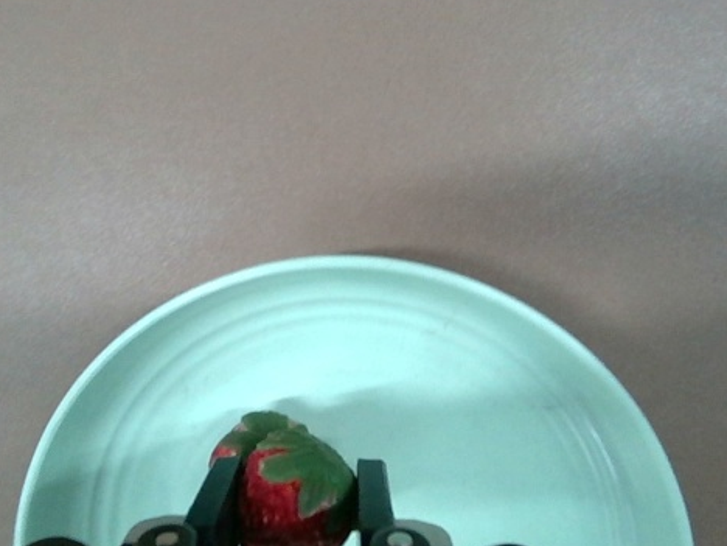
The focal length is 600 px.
Depth estimate for point (701, 427), please.
(A) 19.1 cm
(B) 39.9 cm
Answer: (A)
Quick one: depth of point (494, 409)?
(A) 38.2 cm
(B) 18.5 cm
Answer: (B)
Give the depth of point (468, 25) relative to the camera.
(A) 8.8 cm
(B) 18.2 cm
Answer: (B)
I'd like to know the distance between point (650, 416) and point (468, 25).
(A) 13.2 cm
(B) 19.4 cm
Answer: (A)
Taking 45 cm as the threshold, is point (283, 367) beyond it from the camera?
(A) Yes
(B) No
Answer: (B)
